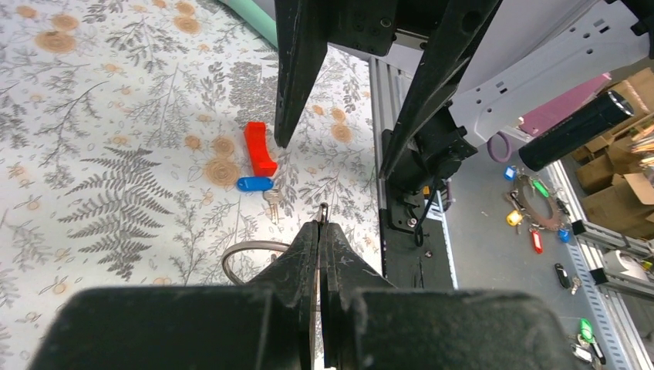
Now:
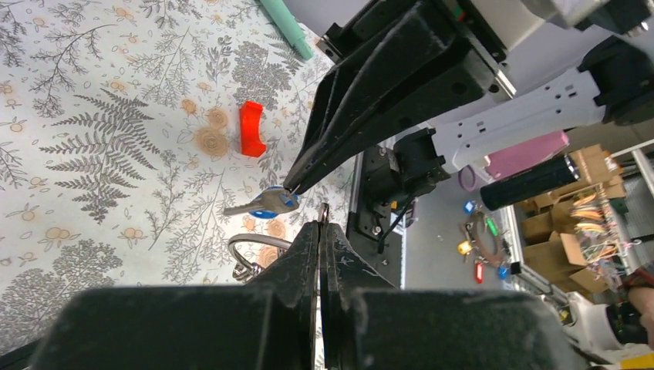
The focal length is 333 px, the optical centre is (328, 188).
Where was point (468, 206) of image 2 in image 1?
[509, 173]
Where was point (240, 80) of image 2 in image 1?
[238, 103]
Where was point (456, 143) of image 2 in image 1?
[475, 111]
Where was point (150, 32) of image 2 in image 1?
[141, 79]
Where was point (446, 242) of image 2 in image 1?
[493, 217]
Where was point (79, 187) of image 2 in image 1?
[101, 249]
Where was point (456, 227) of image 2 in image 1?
[501, 198]
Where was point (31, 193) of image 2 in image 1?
[58, 265]
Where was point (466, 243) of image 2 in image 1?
[515, 213]
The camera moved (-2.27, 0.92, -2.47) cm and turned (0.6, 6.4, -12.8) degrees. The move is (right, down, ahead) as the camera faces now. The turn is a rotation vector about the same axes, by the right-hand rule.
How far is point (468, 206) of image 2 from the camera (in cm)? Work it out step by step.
Same point in image 1: (509, 173)
Lens distortion: small
With the camera's turn undone = (509, 173) rotated by (-0.6, -6.4, 12.8) degrees = (462, 212)
Disparity in x = 462 - 468 = -6 px, too small to triangulate
Estimated depth ~ 78.8 cm
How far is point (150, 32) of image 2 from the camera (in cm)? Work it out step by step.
Same point in image 1: (141, 79)
Lens distortion: small
With the camera's turn undone = (141, 79) rotated by (-0.6, -6.4, 12.8) degrees = (121, 30)
Disparity in x = 121 - 150 = -29 px
Pixels from centre = 121 - 328 = -207 px
Depth = (focal length * move right - pixels from centre * move ahead) / disparity = (333 * (-2.27) - (-207) * (-2.47)) / (-29) = (-755.91 - 511.29) / (-29) = -1267.2 / (-29) = 43.7 cm
